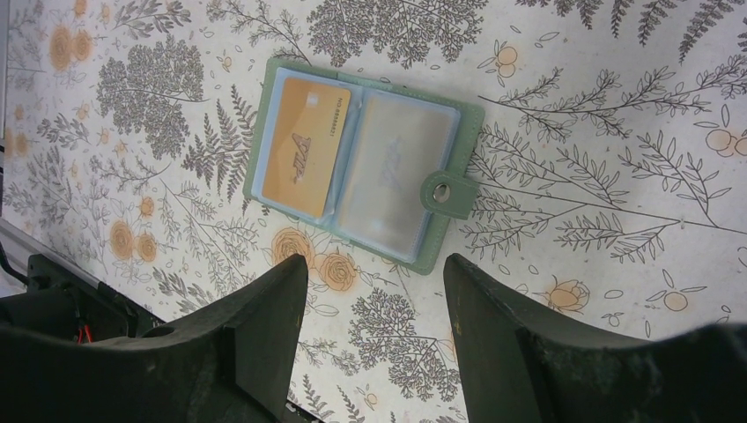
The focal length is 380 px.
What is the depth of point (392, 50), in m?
0.24
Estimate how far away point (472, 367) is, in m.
0.11
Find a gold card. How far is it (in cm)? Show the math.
Position in the image: (312, 110)
Opposite edges: (291, 207), (318, 82)
Span in pixels = sqrt((318 - 291)**2 + (207 - 82)**2) = 128 px
Real span ~ 8.5 cm
Distance from the camera = focal length * real span / span in pixels = 380 * 8.5 / 128 = 25.2 cm
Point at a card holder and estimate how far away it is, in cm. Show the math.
Position in the image: (364, 141)
Opposite edges: (344, 238), (383, 83)
Span in pixels = sqrt((383 - 344)**2 + (238 - 83)**2) = 160 px
Real span ~ 10.0 cm
Distance from the camera = focal length * real span / span in pixels = 380 * 10.0 / 160 = 23.8 cm
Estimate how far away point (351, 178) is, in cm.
24.3
